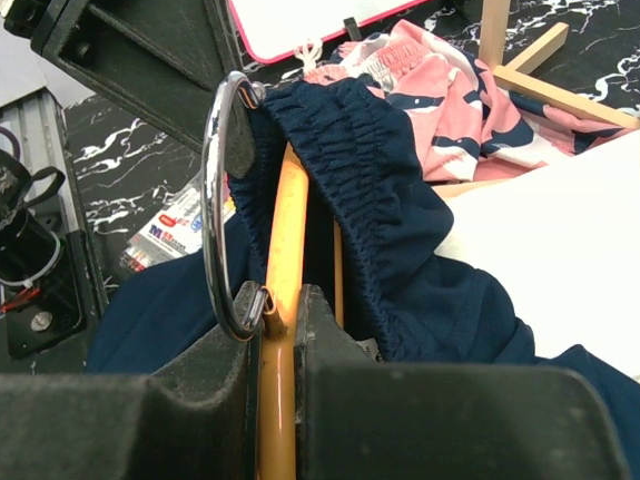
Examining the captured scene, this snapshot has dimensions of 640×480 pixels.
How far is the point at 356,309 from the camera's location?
190 millimetres

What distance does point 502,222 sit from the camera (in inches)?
13.22

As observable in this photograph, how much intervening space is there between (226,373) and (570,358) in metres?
0.239

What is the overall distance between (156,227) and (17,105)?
0.390 metres

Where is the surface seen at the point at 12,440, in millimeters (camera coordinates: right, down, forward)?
(-20, 13, 30)

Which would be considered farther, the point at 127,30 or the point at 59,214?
the point at 59,214

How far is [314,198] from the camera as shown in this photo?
196 mm

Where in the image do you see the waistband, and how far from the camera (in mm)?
[361,166], 189 mm

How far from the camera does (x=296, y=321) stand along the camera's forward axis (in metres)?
0.110

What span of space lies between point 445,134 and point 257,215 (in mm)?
279

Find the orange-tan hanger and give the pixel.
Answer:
[285,216]

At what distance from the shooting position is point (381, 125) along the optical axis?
19.4 cm

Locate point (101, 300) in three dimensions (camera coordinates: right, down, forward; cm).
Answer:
(-20.1, 5.5, 43.9)

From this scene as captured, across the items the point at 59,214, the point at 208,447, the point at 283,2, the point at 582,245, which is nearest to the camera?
the point at 208,447

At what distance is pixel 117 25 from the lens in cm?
16.3

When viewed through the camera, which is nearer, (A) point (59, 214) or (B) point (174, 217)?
(B) point (174, 217)

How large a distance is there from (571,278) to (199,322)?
262 millimetres

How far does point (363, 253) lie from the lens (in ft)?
0.606

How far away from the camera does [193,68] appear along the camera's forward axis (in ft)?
0.586
